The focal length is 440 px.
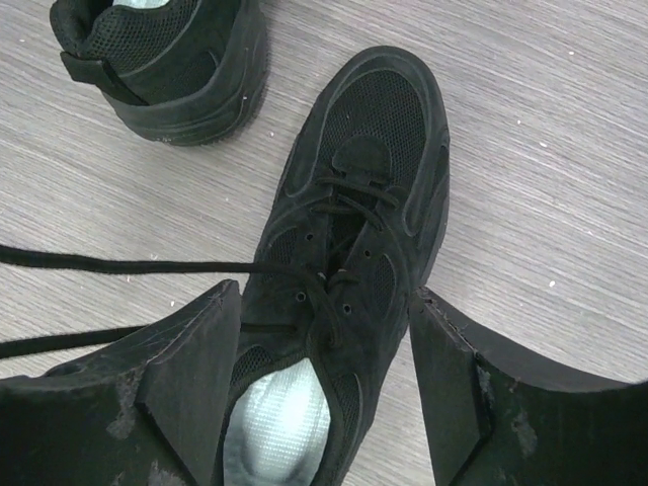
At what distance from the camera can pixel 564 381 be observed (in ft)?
0.221

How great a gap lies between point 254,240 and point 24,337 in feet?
0.563

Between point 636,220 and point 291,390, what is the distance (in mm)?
245

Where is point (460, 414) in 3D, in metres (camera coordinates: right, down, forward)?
(0.028, 0.035, 0.089)

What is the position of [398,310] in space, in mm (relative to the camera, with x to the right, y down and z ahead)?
(38, 34, 221)

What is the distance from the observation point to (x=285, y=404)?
21.1 centimetres

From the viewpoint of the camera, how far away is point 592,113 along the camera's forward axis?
282 millimetres

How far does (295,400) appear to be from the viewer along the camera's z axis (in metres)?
0.210

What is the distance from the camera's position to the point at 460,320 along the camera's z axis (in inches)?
4.25

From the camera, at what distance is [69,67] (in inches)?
7.64

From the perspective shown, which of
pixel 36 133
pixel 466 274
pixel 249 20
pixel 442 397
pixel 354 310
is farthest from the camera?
pixel 36 133

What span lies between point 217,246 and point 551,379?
25.0cm

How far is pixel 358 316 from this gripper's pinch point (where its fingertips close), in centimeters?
5.0

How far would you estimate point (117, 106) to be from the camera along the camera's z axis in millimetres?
240

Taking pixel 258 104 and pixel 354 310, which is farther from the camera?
pixel 258 104

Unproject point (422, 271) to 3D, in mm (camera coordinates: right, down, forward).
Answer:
(55, 16, 241)

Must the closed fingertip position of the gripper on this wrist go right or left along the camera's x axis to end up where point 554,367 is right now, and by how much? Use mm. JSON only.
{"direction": "right", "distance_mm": 43}

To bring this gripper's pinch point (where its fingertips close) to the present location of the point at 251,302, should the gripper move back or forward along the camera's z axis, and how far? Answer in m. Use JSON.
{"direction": "forward", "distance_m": 0.061}

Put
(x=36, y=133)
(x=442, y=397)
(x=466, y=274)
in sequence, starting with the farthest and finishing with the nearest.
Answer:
(x=36, y=133), (x=466, y=274), (x=442, y=397)

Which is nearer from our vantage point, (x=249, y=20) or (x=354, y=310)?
(x=354, y=310)

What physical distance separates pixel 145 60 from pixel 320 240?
0.380 feet

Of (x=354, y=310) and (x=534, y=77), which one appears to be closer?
(x=354, y=310)

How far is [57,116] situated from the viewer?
303mm

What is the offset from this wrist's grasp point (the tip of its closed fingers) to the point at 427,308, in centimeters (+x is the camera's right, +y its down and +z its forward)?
(2.9, 0.0, -3.0)

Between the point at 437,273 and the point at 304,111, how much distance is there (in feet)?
0.457

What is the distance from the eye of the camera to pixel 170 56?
20.8 centimetres

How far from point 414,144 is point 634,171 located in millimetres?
164
